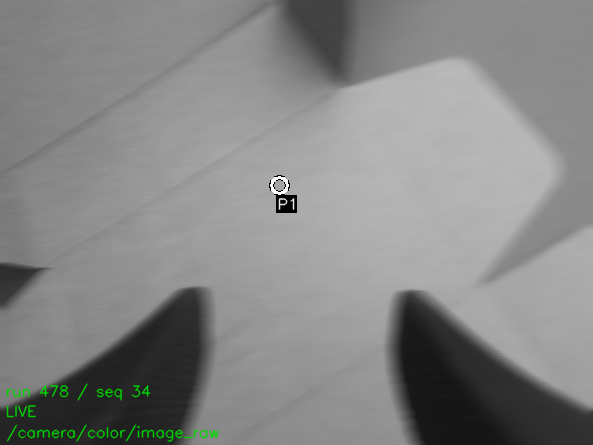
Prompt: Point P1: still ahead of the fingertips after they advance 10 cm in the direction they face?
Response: Yes

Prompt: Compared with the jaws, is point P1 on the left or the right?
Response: Left, no doubt.

